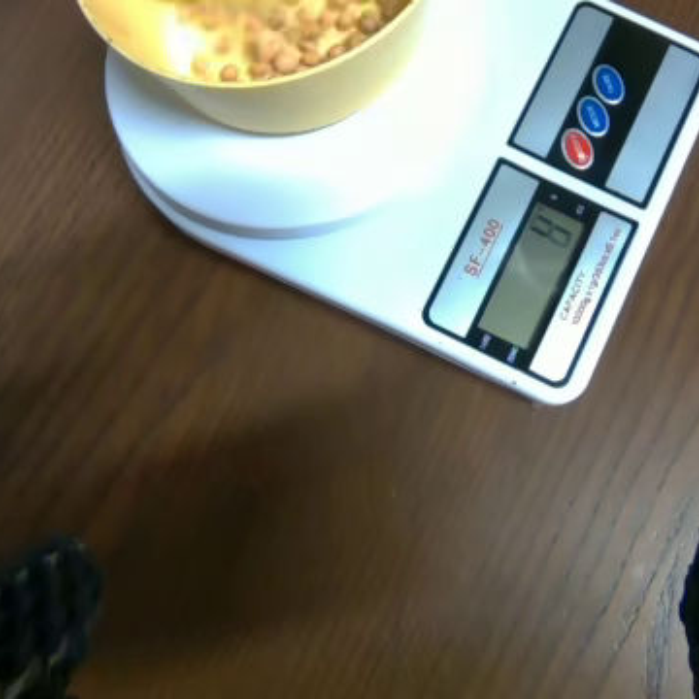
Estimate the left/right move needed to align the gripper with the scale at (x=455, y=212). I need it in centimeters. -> Approximately 2.1 cm to the right.
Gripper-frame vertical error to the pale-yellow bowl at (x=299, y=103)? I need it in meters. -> The gripper should go 0.055 m up.
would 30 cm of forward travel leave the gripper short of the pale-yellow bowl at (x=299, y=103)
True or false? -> false
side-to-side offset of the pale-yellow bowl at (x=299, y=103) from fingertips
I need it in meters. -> Roughly 0.029 m to the left.
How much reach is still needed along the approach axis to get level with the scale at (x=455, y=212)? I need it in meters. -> Looks like 0.154 m.
